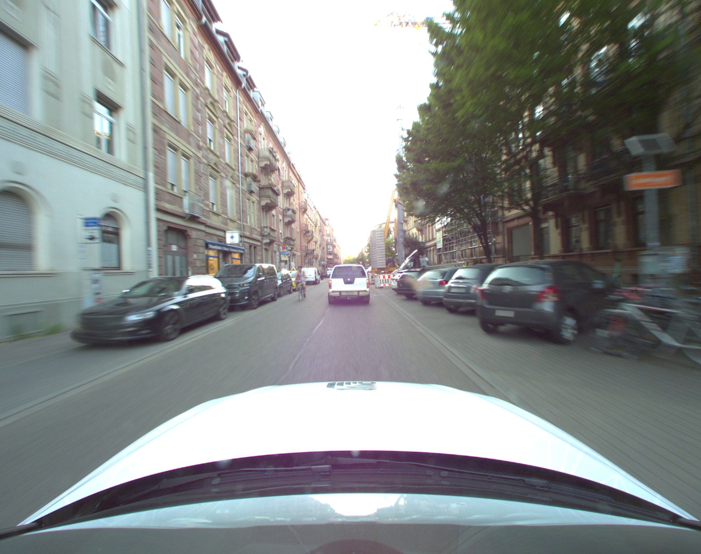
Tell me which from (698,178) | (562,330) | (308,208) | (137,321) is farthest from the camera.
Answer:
(308,208)

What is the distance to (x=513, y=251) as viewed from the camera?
23.0 metres

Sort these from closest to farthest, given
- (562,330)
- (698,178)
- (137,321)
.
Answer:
(562,330) → (137,321) → (698,178)

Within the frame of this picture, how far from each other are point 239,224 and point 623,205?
70.8ft

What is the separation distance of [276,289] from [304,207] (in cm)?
3503

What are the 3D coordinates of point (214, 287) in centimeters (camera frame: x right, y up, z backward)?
(-420, -31, -922)

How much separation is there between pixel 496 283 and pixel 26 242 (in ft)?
37.3

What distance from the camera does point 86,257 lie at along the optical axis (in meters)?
8.88

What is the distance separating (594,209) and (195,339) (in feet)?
59.2

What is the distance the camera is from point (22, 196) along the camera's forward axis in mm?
7446

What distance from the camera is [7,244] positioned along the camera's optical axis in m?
7.15

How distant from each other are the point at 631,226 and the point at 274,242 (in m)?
25.4

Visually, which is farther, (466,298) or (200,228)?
(200,228)

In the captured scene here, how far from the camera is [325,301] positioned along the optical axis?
575 inches

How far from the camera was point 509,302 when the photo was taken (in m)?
5.87

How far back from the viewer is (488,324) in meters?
6.64

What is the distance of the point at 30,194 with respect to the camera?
7.49 meters

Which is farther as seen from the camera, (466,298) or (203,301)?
(466,298)

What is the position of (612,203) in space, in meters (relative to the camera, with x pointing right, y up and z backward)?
(11.74, 3.28, -13.60)

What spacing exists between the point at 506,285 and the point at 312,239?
50543 mm

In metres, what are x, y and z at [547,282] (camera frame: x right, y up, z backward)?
(3.56, -0.09, -5.52)

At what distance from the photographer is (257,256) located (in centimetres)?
2495

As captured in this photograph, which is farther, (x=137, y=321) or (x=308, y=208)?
(x=308, y=208)
